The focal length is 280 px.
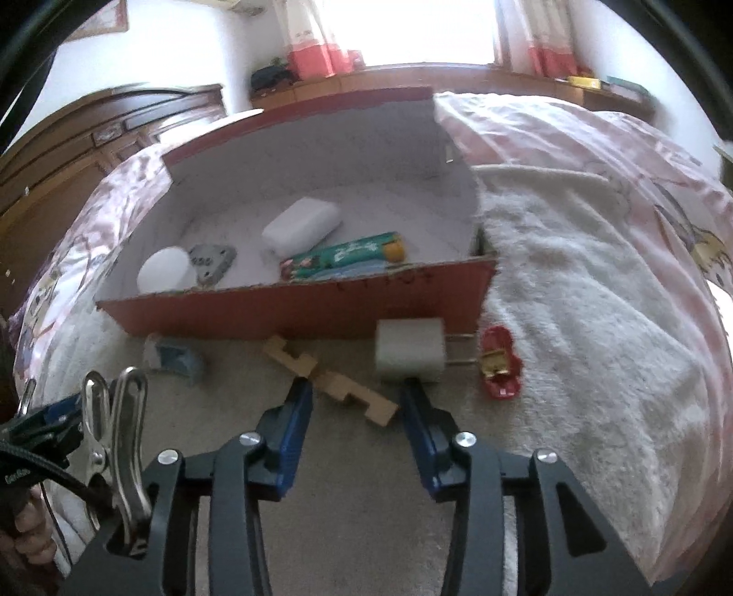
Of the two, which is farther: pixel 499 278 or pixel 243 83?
pixel 243 83

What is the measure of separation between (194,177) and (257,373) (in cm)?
22.8

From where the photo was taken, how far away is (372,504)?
0.324 feet

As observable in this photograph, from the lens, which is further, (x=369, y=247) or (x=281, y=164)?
(x=281, y=164)

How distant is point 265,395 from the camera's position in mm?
138

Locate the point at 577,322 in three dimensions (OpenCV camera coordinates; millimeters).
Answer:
(126, 5, 121)

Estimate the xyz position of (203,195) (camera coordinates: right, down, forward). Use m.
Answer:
(-0.165, -0.129, 0.255)

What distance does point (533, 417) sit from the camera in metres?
0.103

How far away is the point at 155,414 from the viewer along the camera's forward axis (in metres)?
0.141

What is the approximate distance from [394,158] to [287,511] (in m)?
0.259

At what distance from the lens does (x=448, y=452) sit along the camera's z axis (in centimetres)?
7.4

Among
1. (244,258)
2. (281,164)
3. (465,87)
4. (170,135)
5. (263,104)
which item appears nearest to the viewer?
(244,258)

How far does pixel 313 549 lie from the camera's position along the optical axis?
89 mm

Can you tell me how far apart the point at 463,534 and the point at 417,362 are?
2.81 inches

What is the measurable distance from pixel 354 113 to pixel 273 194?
116mm

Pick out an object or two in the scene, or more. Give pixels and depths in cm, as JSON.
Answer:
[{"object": "red box", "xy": [298, 307], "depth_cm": 12.4}]

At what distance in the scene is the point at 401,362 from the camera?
11.1 centimetres

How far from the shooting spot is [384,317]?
0.413 ft
